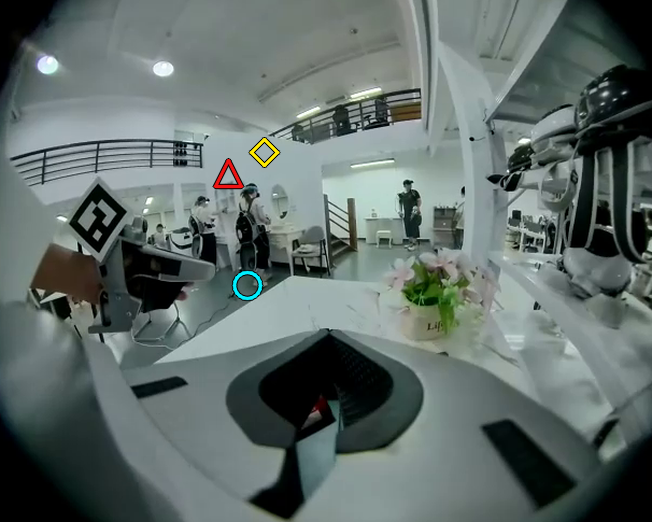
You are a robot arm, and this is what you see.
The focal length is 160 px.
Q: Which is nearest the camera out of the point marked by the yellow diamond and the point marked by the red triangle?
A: the point marked by the yellow diamond
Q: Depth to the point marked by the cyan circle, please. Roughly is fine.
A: ~2.6 meters
